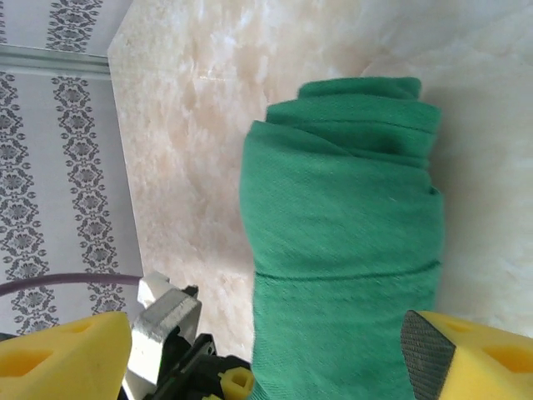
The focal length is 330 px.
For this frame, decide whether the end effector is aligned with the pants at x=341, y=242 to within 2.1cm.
Nope

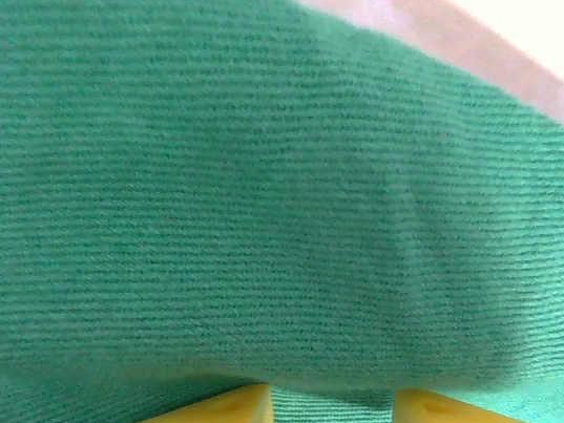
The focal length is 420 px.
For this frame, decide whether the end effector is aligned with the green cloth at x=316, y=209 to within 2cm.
Nope

